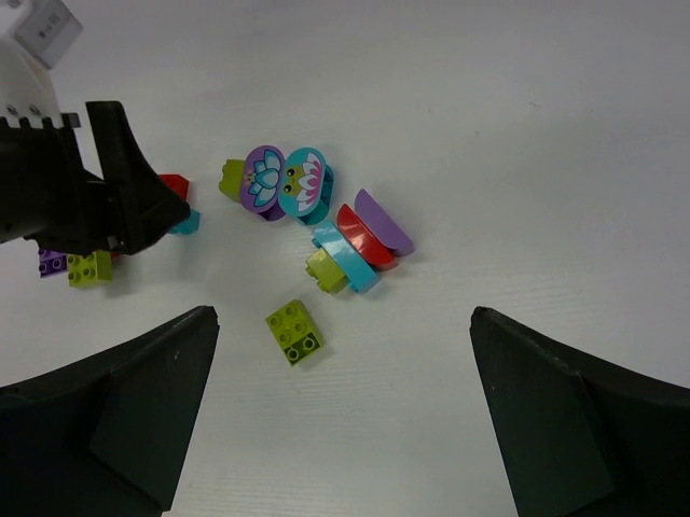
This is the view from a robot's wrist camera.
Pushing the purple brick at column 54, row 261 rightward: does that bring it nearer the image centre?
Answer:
yes
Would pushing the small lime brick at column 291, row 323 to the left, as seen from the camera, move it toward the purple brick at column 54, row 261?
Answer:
yes
